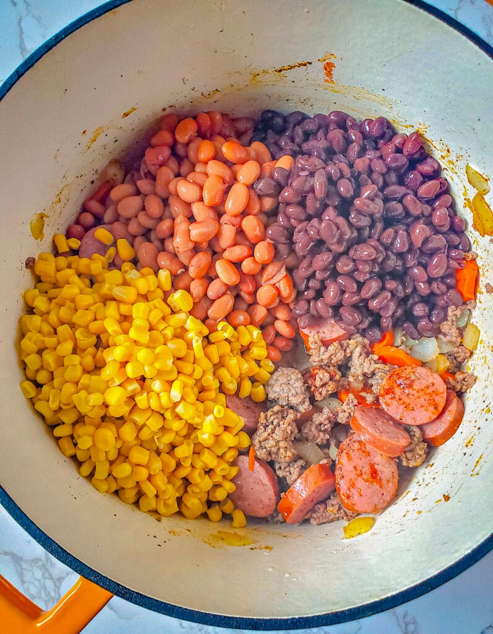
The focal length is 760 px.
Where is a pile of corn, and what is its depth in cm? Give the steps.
Location: (139, 384)
Opposite edges: (40, 254), (243, 523)
Apparent size = sqrt((243 - 40)^2 + (523 - 254)^2) = 337 px
Actual size ≈ 15.8 cm
Distance from the camera = focal length * actual size / apparent size = 760 * 15.8 / 337 = 35.6 cm
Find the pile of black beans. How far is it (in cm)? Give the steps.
Location: (364, 222)
Opposite edges: (295, 112), (431, 335)
Apparent size = sqrt((431 - 295)^2 + (335 - 112)^2) = 261 px
Actual size ≈ 12.7 cm
Distance from the camera = focal length * actual size / apparent size = 760 * 12.7 / 261 = 37.0 cm
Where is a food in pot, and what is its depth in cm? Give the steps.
Location: (239, 307)
Opposite edges: (36, 405), (464, 237)
Apparent size = sqrt((464 - 36)^2 + (405 - 237)^2) = 460 px
Actual size ≈ 22.5 cm
Distance from the camera = focal length * actual size / apparent size = 760 * 22.5 / 460 = 37.2 cm
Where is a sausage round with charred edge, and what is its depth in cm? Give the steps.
Location: (364, 477)
Opposite edges: (348, 436), (378, 510)
Apparent size = sqrt((378 - 348)^2 + (510 - 436)^2) = 80 px
Actual size ≈ 3.8 cm
Distance from the camera = focal length * actual size / apparent size = 760 * 3.8 / 80 = 36.1 cm
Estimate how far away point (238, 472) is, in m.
0.37
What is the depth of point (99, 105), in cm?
36.5
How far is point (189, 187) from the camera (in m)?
0.38
